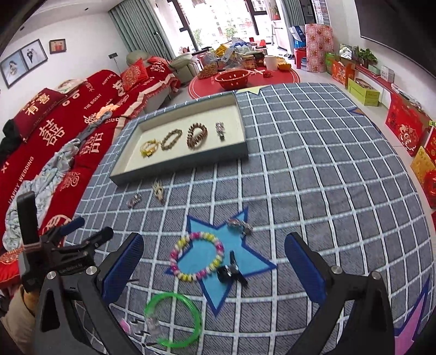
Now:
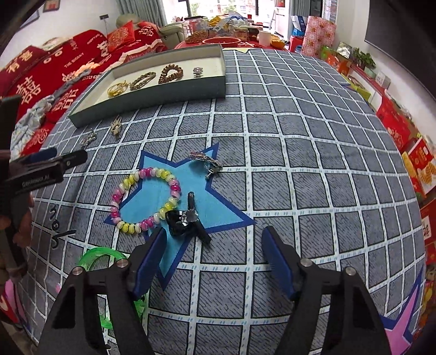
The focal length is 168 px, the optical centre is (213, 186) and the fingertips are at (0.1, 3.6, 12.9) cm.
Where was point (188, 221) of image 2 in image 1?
[232, 273]
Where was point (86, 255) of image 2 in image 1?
[153, 298]
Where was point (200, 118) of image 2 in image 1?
[230, 182]
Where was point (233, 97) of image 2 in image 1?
[255, 155]
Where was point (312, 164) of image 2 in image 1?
[322, 213]
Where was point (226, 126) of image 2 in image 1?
[253, 190]
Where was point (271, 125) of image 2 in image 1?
[288, 183]
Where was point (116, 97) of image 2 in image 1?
[152, 161]
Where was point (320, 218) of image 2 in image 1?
[327, 257]
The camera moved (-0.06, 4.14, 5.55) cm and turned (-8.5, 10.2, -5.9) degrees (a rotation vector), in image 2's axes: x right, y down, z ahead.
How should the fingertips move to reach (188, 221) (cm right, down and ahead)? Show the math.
Match in image 1: (232, 273)
Lens distortion: too large to triangulate
Depth ~ 11.8 cm
Right of the camera = (x - centre x) * depth / focal length = (188 - 213) * 11.8 / 168 = -1.8 cm
Down from the camera = (y - centre y) * depth / focal length = (221 - 186) * 11.8 / 168 = 2.5 cm
Offset = (right, down, depth) - fingertips = (-1.8, 2.5, 11.8) - (0.1, 3.6, 12.9) = (-1.9, -1.1, -1.1) cm
Between the fingers? maybe
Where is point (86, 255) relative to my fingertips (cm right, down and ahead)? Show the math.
Match in image 1: (153, 298)
Lens distortion: too large to triangulate
Depth ~ 11.0 cm
Right of the camera ~ -11.5 cm
Down from the camera ~ 6.2 cm
Offset = (right, down, depth) - fingertips = (-11.5, 6.2, 11.0) - (0.1, 3.6, 12.9) = (-11.6, 2.6, -1.9) cm
Between the fingers? no
